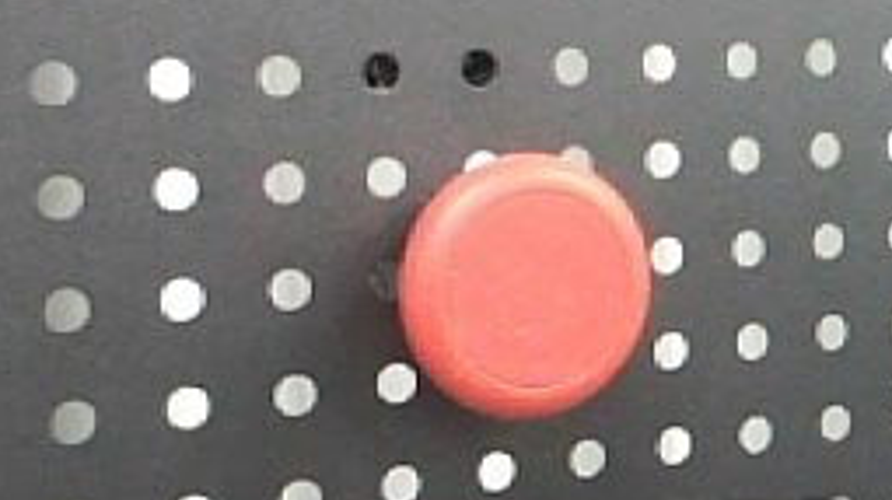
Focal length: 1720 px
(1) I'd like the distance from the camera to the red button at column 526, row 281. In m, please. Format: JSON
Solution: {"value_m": 0.254}
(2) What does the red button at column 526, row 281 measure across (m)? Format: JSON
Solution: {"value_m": 0.038}
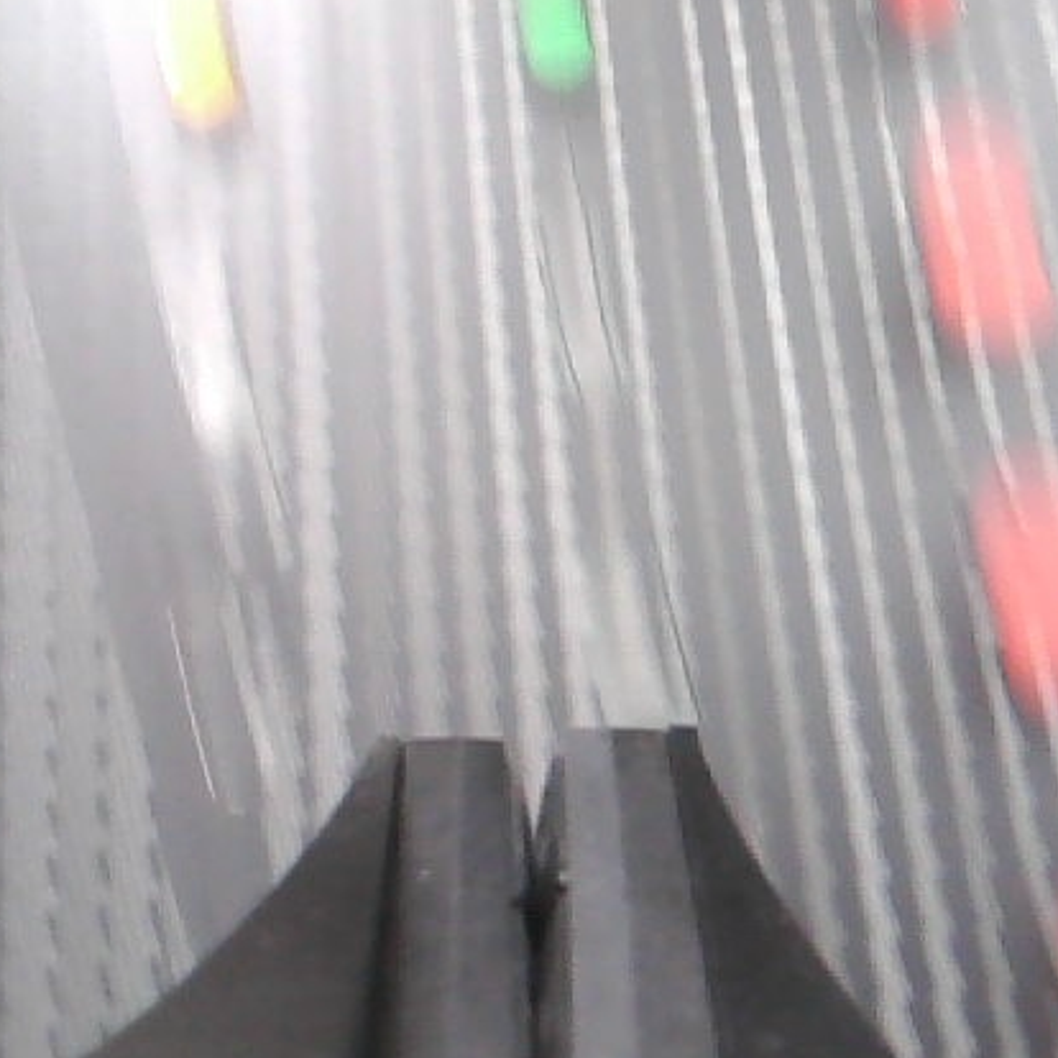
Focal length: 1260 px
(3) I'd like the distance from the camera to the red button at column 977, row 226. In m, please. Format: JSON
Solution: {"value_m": 0.419}
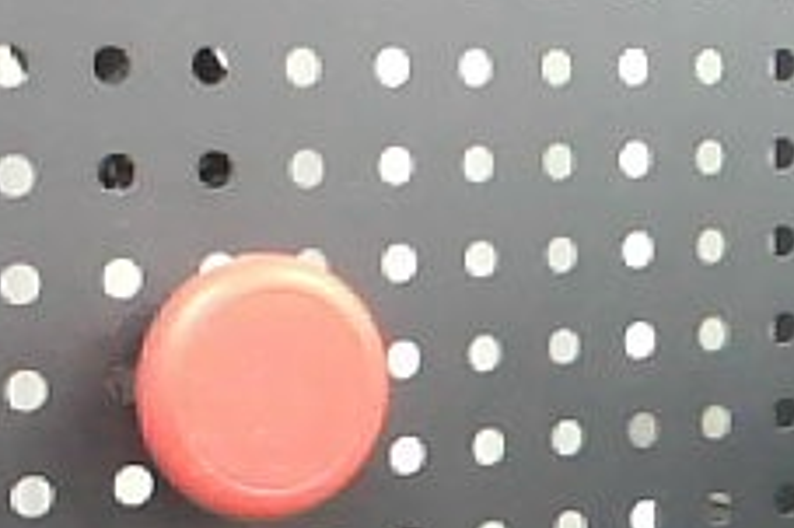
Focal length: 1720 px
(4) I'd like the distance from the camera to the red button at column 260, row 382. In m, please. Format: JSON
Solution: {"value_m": 0.253}
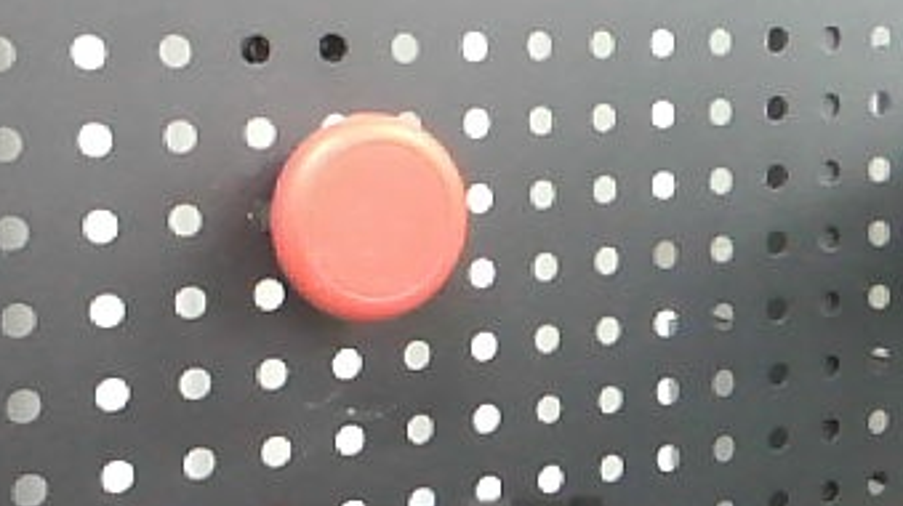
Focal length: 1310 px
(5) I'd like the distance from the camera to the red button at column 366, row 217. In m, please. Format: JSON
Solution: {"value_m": 0.249}
